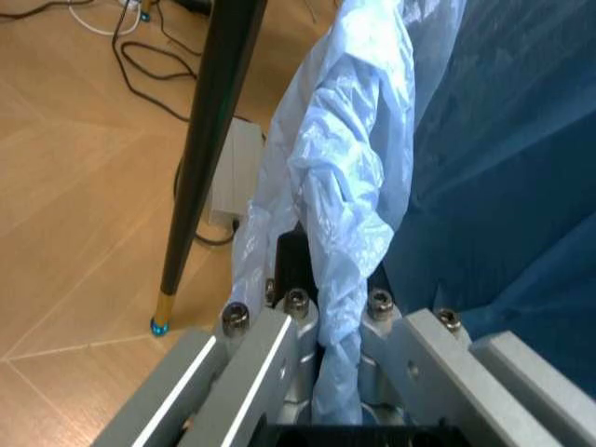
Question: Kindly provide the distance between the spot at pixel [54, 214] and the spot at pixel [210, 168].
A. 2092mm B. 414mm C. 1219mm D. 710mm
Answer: B.

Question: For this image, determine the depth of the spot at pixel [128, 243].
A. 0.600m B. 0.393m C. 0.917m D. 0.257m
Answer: A.

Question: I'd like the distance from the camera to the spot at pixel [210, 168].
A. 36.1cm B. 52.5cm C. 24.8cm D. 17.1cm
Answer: A.

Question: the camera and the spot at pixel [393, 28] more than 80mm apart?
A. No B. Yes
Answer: B.

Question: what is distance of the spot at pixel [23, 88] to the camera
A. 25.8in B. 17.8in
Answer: A.

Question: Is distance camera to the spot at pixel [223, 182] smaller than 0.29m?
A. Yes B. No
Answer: B.

